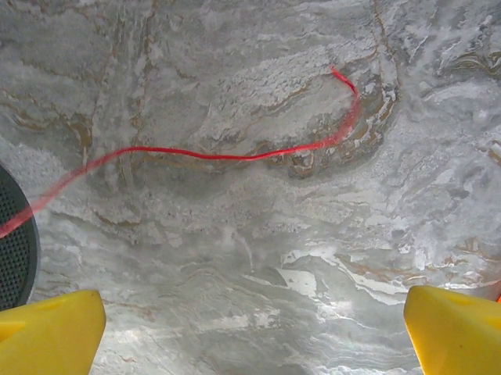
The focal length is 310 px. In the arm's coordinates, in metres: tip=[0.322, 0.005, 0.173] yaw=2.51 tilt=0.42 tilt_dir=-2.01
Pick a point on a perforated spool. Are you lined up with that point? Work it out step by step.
Perforated spool: pixel (19, 248)
Spot straight below the gripper: (270, 225)
Gap right in the image: about -0.220 m
Gap up in the image: about -0.017 m
Image right, in the arm's axes = (cos(yaw), sin(yaw)) = (cos(2.51), sin(2.51)) = (-0.807, 0.590)
Image up, in the arm's axes = (-sin(yaw), cos(yaw)) = (-0.590, -0.807)
Move = gap right * image right + gap up * image up = -0.220 * (-0.807, 0.590) + (-0.017) * (-0.590, -0.807) = (0.188, -0.116) m
New position = tip + move = (0.322, 0.005) + (0.188, -0.116) = (0.510, -0.111) m
Length of the move = sqrt(0.188^2 + (-0.116)^2) = 0.221 m
Lined up (within 0.02 m)? 0.221 >= 0.02, so no
